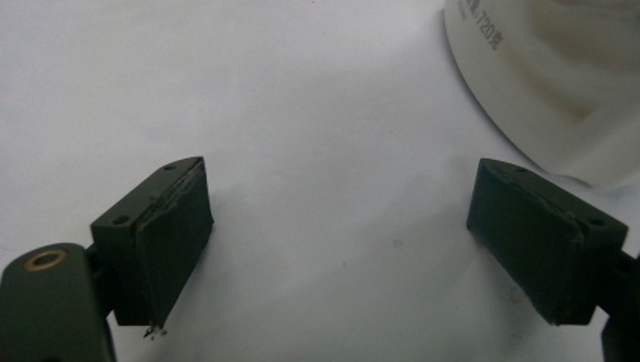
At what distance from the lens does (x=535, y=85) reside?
0.103 metres

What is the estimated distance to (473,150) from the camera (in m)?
0.115

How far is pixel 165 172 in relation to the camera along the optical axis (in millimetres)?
82

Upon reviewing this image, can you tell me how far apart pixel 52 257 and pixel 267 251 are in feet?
0.171

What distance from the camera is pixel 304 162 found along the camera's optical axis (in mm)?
112

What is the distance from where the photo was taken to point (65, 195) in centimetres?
10.6

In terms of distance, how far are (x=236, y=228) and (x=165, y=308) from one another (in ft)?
0.116

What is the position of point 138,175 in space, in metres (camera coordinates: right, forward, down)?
(-0.061, 0.109, -0.002)

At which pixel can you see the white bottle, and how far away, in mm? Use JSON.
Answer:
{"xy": [560, 68], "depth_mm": 94}

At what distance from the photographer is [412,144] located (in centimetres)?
11.6

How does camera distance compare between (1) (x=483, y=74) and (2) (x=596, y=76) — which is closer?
(2) (x=596, y=76)

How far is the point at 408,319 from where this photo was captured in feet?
0.302

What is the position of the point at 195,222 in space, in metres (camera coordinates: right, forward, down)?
(-0.032, 0.084, 0.011)

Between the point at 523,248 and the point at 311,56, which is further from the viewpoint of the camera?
the point at 311,56

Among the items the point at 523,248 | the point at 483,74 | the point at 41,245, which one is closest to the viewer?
the point at 523,248

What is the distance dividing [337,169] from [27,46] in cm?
13.7

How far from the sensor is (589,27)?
0.083 metres

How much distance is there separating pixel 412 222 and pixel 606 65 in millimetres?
65
